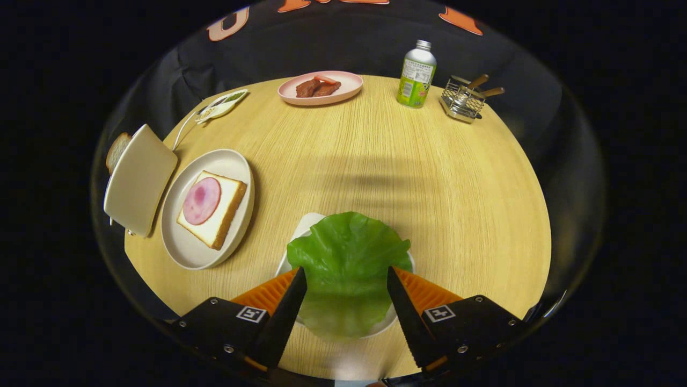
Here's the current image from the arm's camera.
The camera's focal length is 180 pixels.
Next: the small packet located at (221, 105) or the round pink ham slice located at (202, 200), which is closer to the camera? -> round pink ham slice
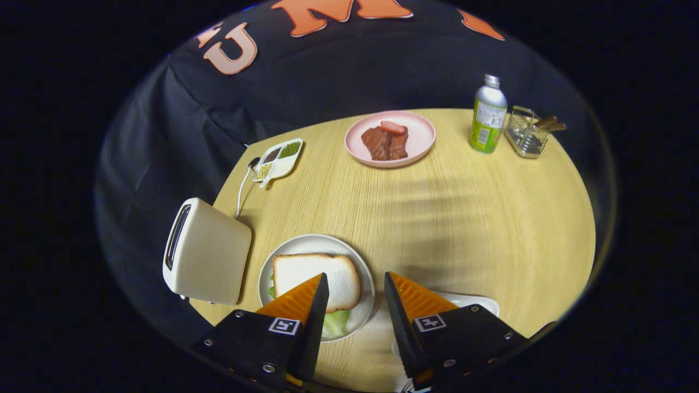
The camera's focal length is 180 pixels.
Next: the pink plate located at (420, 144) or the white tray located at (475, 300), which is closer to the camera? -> white tray
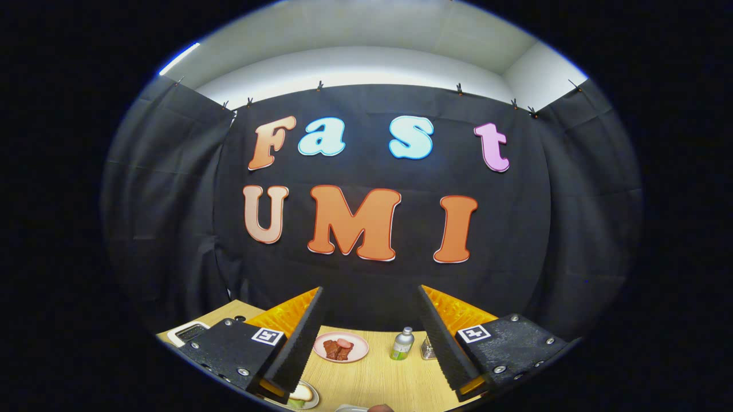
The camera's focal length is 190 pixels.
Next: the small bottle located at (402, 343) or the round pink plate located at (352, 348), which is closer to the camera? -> small bottle
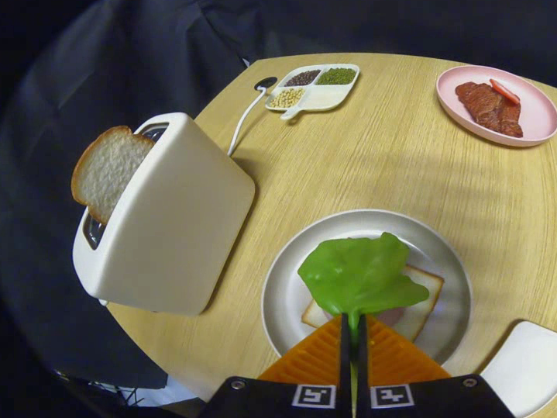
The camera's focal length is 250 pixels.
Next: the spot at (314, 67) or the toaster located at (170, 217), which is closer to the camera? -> toaster located at (170, 217)
